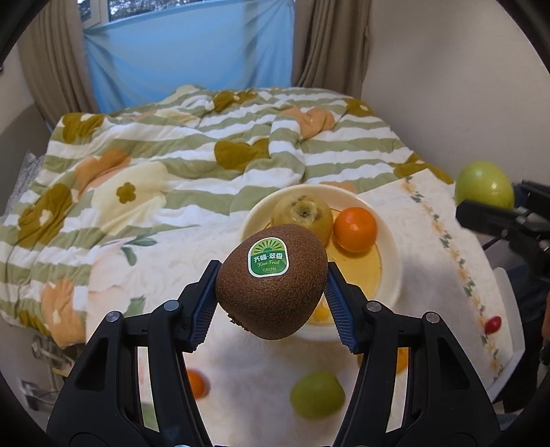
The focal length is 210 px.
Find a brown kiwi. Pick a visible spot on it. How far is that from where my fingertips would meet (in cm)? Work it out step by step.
Where the fingertips would meet: pixel (273, 265), depth ≈ 13.1 cm
Brown kiwi: pixel (272, 308), depth ≈ 8.2 cm
Forward = object depth - fingertip depth = 8.2 - 13.1 = -4.9 cm
Right of the fingertips ≈ 0.0 cm
Down from the fingertips ≈ 0.6 cm
Distance = sqrt(forward^2 + right^2 + down^2) = sqrt((-4.9)^2 + 0.0^2 + 0.6^2) = 4.9 cm
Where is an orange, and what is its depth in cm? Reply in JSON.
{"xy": [354, 228], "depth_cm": 23.3}
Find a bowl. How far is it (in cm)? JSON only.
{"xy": [386, 291], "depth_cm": 20.7}
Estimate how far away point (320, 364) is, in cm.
17.7
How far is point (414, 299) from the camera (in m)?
0.218
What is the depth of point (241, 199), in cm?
50.1
